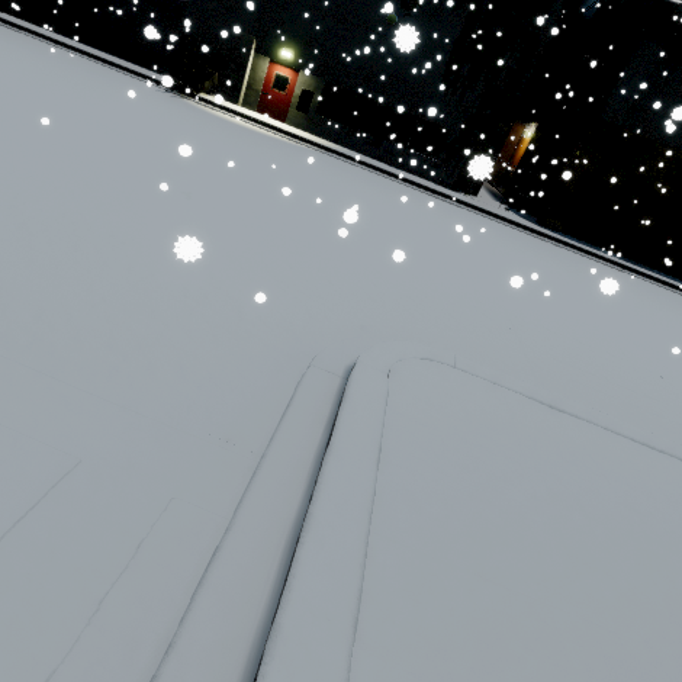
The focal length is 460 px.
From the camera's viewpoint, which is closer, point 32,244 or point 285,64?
point 32,244

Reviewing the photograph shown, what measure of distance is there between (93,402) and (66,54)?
69.2ft

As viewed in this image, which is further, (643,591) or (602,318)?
(602,318)

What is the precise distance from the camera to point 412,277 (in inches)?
325

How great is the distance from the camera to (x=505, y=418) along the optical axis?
451 cm

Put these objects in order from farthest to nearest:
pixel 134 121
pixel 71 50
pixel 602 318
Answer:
pixel 71 50 → pixel 134 121 → pixel 602 318

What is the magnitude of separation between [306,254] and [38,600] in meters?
5.82

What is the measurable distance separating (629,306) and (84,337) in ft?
44.7

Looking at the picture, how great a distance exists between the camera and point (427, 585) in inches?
105

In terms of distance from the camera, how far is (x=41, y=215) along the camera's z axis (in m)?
5.33

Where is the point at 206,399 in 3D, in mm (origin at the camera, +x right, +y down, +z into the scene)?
(-1044, 439, 3681)

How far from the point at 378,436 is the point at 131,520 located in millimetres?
1700

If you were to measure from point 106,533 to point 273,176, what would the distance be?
1042 centimetres

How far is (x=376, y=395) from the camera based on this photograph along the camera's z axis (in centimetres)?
400

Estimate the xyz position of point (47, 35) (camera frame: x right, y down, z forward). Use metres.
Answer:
(-12.58, -13.11, 18.84)

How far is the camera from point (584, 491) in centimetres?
392

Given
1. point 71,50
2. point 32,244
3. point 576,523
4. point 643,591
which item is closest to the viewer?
point 643,591

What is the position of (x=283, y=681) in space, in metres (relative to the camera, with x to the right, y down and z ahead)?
(-0.23, 1.36, 2.01)

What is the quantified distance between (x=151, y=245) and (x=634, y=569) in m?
5.64

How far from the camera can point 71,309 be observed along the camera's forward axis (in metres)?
4.03

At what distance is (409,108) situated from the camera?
782 inches

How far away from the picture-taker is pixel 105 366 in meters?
3.60

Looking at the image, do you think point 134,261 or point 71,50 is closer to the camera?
point 134,261
